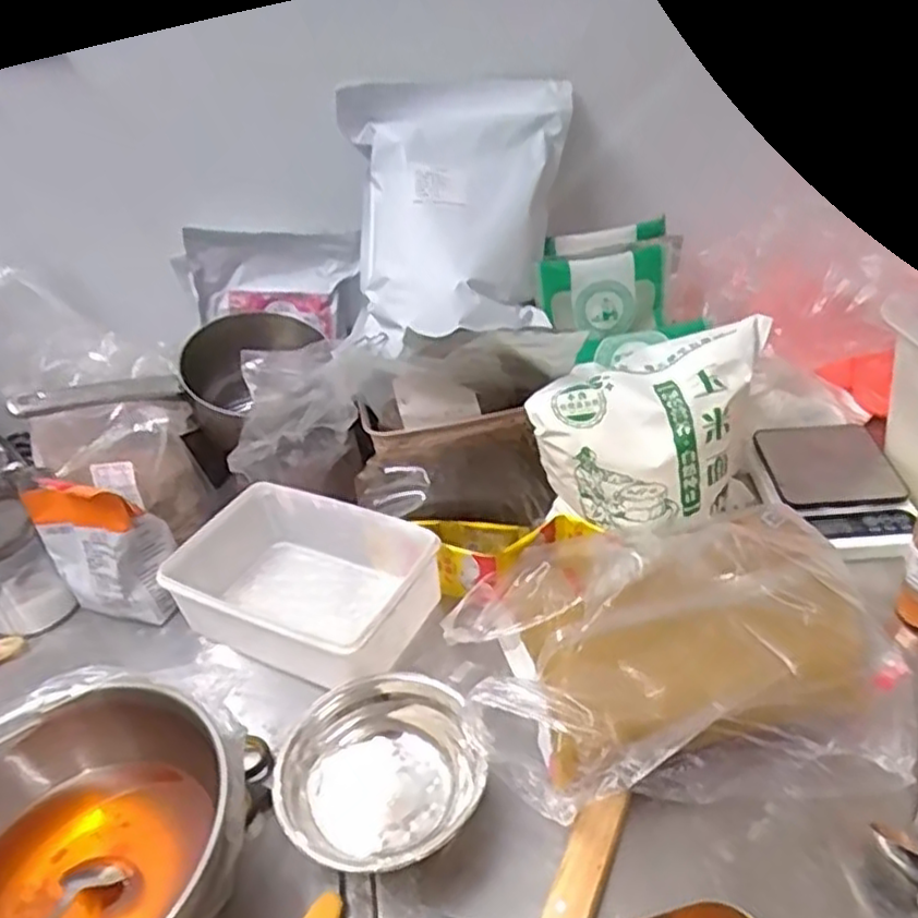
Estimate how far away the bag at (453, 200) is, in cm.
72.7
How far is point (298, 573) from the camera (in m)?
0.625
